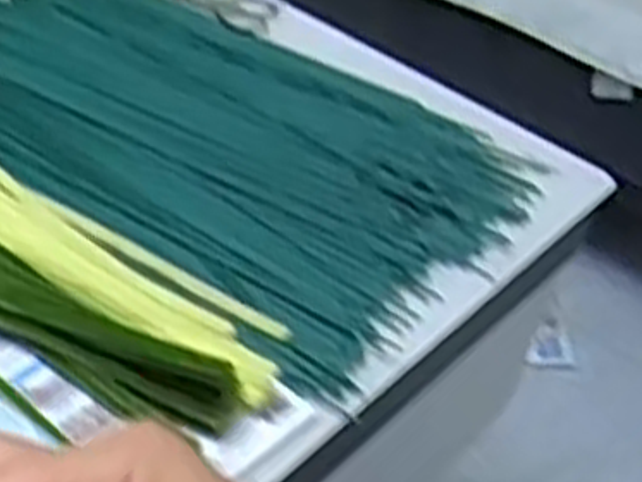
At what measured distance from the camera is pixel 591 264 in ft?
5.17

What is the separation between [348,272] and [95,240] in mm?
142

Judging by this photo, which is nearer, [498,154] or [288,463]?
[288,463]

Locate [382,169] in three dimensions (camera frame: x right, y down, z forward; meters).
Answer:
(0.037, -0.043, 0.777)

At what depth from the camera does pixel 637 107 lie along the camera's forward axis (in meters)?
1.40

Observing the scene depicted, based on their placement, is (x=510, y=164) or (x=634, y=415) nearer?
(x=510, y=164)

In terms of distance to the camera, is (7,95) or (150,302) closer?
(150,302)

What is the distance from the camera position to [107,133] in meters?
0.78

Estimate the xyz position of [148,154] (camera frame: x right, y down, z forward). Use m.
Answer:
(-0.105, -0.053, 0.770)

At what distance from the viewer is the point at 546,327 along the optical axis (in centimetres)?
152.5

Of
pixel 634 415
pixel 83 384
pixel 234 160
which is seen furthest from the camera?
pixel 634 415

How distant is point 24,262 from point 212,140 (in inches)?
6.92

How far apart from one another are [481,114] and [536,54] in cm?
59.5

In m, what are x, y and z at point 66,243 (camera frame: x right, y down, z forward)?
(-0.138, 0.001, 0.674)

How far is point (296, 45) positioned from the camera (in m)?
0.90

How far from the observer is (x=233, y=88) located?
2.720 ft

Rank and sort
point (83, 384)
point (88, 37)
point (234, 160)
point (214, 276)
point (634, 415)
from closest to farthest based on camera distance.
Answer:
point (83, 384) < point (214, 276) < point (234, 160) < point (88, 37) < point (634, 415)

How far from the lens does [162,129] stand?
78.9 cm

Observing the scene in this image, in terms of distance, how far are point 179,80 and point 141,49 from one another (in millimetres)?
45

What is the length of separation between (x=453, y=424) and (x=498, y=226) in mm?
584

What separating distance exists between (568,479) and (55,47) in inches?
29.77

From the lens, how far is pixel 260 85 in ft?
2.73

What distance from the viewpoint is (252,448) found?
60.6 cm
